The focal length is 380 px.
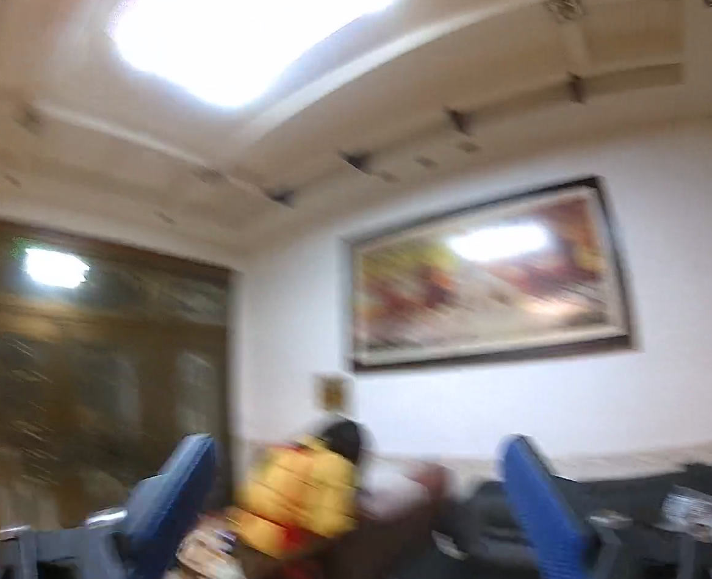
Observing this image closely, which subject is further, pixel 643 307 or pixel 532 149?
pixel 532 149

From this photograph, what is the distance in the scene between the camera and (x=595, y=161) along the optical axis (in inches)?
72.75

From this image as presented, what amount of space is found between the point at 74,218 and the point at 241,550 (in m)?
2.881

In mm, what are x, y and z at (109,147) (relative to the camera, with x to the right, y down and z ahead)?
(-1753, -1083, 2143)

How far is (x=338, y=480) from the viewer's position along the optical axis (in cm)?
106.5

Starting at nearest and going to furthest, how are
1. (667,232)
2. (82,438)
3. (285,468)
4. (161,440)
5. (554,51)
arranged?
(285,468), (554,51), (667,232), (82,438), (161,440)

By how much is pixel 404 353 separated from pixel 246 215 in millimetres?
1966

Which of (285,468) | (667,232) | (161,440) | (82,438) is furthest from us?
(161,440)

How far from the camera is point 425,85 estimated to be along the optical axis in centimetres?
177.3

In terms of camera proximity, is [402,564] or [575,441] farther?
[575,441]

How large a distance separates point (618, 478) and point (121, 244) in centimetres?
389.2

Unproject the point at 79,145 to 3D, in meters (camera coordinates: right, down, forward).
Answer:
(-1.977, -1.120, 2.022)

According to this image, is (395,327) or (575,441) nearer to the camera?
(575,441)

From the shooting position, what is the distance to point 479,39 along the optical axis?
141.6 cm

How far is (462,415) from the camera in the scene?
81.71 inches

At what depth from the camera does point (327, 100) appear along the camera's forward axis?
1.920 metres

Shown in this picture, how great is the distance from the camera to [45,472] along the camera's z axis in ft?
5.754

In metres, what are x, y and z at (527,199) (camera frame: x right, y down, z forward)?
(1.046, -0.579, 2.096)

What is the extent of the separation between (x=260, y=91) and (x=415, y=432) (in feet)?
7.369

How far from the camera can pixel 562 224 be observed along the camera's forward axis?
193.2 cm

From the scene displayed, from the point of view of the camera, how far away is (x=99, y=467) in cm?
210.1

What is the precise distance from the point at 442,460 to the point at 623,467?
1.109 meters

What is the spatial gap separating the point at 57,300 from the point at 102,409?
923 mm
